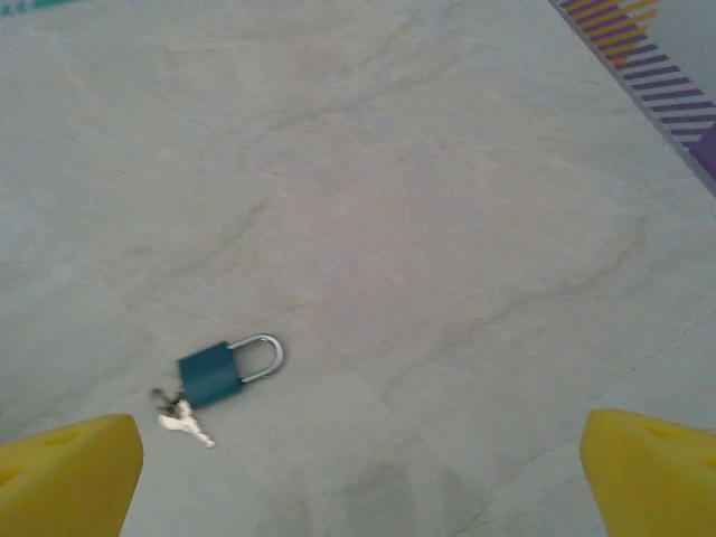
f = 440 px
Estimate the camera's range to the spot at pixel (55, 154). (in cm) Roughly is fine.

Close to 28 cm.

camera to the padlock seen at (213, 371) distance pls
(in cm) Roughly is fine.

The padlock seen at (213, 371) sits about 20 cm away.

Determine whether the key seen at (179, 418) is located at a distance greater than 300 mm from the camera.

no

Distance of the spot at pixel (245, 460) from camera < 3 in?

no

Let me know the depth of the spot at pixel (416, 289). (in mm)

Roughly 224 mm.

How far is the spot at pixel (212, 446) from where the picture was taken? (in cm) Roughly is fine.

19 cm.

